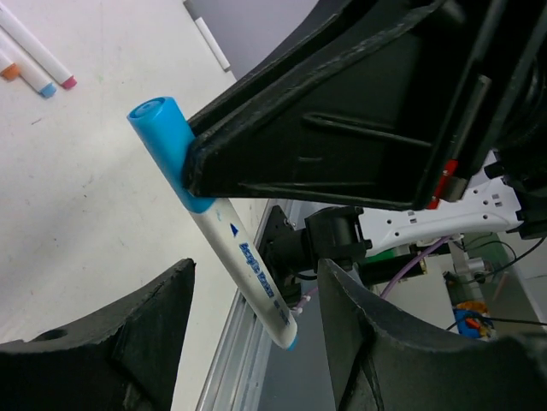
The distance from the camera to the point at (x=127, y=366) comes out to 3.0 inches.
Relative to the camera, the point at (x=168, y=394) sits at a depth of 4.2 inches.
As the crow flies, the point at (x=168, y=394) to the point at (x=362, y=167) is 3.8 inches.
